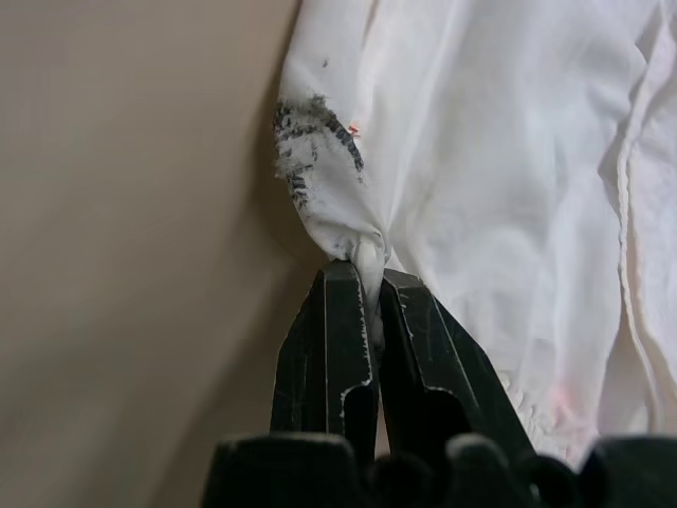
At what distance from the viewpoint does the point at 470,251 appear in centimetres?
11.7

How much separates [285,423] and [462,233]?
77 millimetres

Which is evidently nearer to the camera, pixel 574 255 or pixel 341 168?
pixel 341 168

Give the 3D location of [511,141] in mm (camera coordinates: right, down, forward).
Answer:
(51, -33, 122)

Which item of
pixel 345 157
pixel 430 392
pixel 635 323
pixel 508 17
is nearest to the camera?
pixel 430 392

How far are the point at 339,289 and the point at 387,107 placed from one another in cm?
5.5

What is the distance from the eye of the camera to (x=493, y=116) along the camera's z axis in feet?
0.39

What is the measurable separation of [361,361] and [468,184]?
0.234 feet

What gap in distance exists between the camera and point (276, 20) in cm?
9.8

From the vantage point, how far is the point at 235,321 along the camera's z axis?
99 millimetres

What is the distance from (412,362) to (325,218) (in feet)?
0.11

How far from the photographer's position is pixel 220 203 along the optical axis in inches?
3.72

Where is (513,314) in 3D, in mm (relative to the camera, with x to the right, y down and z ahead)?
(53, 19, 126)

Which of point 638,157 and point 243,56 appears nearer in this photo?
point 243,56

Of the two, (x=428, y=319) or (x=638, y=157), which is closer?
(x=428, y=319)

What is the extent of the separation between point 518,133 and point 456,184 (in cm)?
2.8

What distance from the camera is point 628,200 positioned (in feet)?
0.55

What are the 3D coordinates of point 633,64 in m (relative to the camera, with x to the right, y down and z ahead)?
(0.106, -0.068, 0.149)

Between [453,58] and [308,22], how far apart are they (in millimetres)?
45

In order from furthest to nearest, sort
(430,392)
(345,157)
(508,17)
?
(508,17) → (345,157) → (430,392)

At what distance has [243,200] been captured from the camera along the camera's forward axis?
0.10 m

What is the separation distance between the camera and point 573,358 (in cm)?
14.6

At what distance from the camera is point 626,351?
16.5 cm
